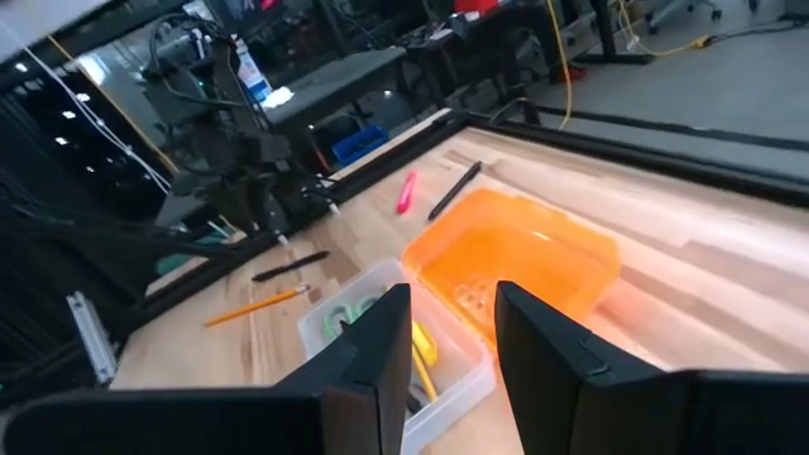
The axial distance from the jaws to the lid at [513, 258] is 289 millimetres.
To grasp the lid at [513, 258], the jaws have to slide right.
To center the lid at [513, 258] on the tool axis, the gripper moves 94 millimetres to the right and 123 millimetres down.
